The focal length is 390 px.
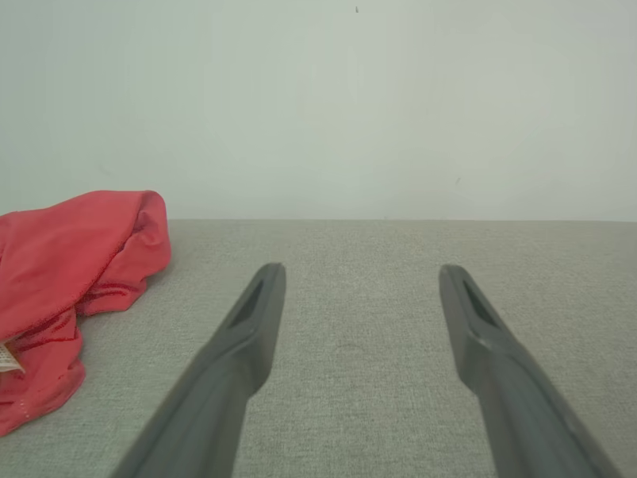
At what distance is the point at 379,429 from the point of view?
0.214 metres

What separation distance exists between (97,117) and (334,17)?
0.378m

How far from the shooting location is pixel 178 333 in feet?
0.948

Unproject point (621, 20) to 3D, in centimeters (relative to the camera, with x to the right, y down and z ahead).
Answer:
(45.1, -32.9, 54.7)

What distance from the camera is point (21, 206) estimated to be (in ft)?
2.171

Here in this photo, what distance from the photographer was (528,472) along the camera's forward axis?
59 mm

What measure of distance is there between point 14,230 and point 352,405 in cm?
30.5

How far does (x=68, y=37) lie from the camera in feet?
1.846

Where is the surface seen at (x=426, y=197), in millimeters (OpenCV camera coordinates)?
(185, -72, 657)

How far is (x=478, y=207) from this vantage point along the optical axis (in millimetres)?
665

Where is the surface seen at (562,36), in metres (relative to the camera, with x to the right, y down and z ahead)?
(0.361, -0.303, 0.557)

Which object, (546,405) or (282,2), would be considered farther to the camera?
(282,2)

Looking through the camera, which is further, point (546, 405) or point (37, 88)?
point (37, 88)

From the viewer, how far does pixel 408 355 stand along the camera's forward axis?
25.9cm

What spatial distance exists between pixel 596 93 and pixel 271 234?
0.565 m

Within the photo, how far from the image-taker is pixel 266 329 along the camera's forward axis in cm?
8.9

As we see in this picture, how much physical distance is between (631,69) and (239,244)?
0.654 meters

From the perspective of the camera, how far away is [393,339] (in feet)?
0.891

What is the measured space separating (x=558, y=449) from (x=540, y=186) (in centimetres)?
69.7

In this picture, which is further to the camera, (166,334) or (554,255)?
(554,255)

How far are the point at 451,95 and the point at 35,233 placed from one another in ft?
1.816

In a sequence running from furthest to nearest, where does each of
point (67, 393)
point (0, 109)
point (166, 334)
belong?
point (0, 109) > point (166, 334) > point (67, 393)

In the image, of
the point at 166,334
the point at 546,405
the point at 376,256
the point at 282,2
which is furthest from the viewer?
the point at 282,2
